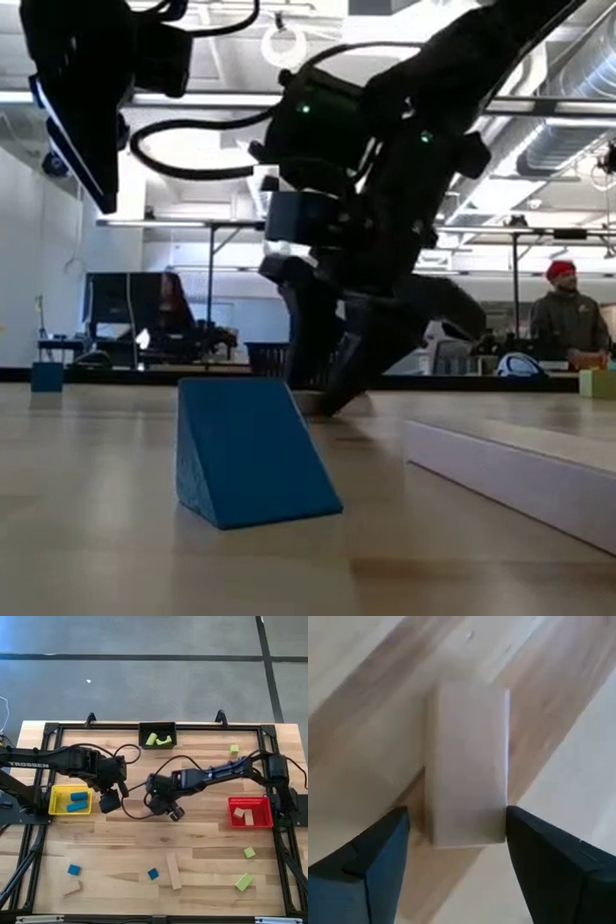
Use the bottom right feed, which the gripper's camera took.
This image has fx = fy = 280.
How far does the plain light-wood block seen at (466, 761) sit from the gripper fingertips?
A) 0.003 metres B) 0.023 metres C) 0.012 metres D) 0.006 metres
B

